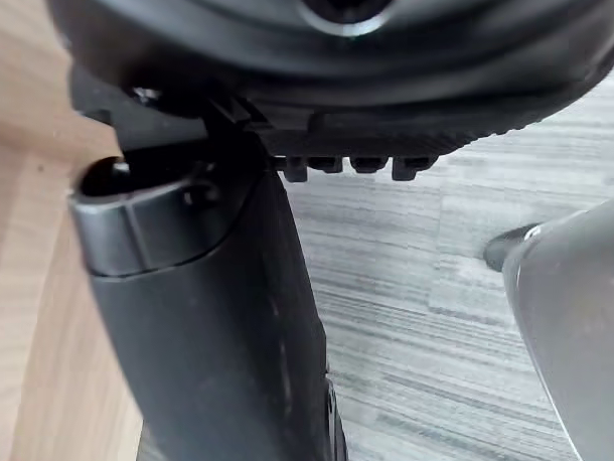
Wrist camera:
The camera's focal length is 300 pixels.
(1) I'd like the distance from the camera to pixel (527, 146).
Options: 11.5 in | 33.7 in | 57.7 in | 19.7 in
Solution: 19.7 in
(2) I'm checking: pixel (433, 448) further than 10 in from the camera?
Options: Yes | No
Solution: Yes
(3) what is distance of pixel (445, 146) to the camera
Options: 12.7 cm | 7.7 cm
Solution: 7.7 cm
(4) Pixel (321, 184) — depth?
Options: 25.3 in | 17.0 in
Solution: 25.3 in
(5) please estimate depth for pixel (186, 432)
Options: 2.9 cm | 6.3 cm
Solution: 6.3 cm
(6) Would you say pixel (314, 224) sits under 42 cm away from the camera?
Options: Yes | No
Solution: No
